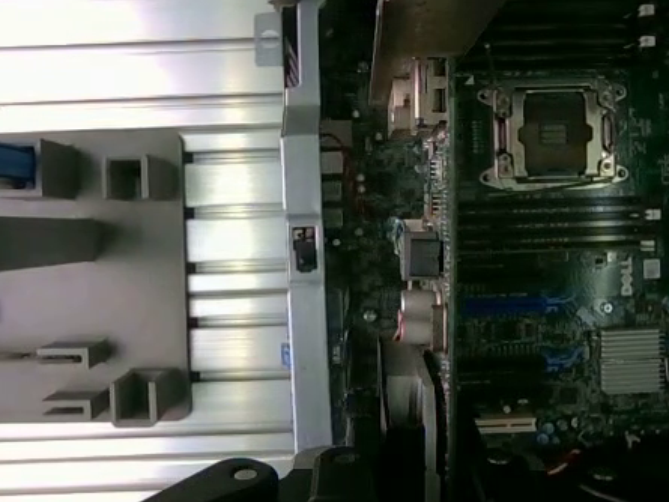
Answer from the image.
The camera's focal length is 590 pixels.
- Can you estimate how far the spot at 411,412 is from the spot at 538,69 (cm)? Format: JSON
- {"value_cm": 32.8}
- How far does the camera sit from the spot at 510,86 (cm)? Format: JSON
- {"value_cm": 39.3}
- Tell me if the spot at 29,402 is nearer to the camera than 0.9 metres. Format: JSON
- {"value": true}
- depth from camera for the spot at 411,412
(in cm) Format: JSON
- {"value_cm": 13.1}
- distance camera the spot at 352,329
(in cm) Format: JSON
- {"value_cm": 41.0}
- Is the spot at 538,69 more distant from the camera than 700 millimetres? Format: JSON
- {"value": false}
